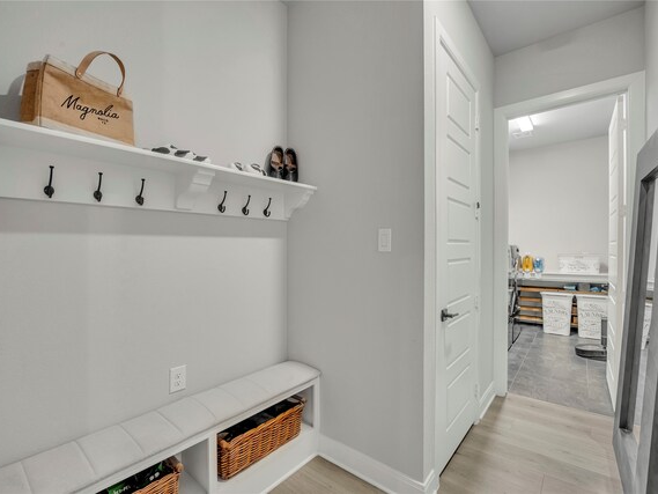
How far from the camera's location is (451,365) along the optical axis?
74.2 inches

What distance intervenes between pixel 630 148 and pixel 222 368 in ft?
9.36

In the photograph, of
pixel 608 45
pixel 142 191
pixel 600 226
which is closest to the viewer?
pixel 142 191

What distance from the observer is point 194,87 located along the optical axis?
5.50 ft

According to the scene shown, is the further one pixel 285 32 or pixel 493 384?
pixel 493 384

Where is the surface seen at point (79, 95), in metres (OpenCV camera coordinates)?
(-0.84, -0.51, 1.16)

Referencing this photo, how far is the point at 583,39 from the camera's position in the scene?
2381mm

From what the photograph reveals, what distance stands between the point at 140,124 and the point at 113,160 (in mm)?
240

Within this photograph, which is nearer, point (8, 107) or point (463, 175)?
point (8, 107)

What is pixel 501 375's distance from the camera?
2752mm

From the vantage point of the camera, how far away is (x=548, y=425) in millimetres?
2293

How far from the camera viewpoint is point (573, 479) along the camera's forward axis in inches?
69.6

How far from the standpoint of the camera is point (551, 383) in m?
2.98

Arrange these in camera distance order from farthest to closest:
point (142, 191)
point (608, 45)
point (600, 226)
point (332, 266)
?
point (600, 226) > point (608, 45) > point (332, 266) > point (142, 191)

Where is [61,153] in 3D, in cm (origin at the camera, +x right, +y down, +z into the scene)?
(-97, -34, 124)

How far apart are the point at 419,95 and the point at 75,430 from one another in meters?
2.02

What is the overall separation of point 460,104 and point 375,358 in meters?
1.59

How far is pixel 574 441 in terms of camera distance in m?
2.10

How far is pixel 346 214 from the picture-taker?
187 cm

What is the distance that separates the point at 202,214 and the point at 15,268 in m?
0.72

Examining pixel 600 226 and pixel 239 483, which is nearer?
pixel 239 483

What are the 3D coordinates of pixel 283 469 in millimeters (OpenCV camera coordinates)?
(-235, 1163, 1768)

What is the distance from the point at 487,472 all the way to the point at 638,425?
80 cm
